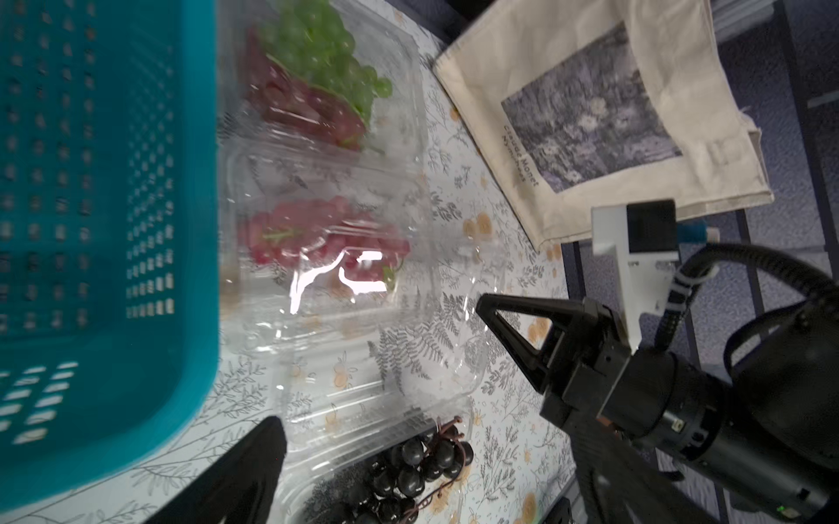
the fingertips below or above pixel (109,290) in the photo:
below
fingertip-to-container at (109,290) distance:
21.3cm
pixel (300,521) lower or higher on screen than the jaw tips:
lower
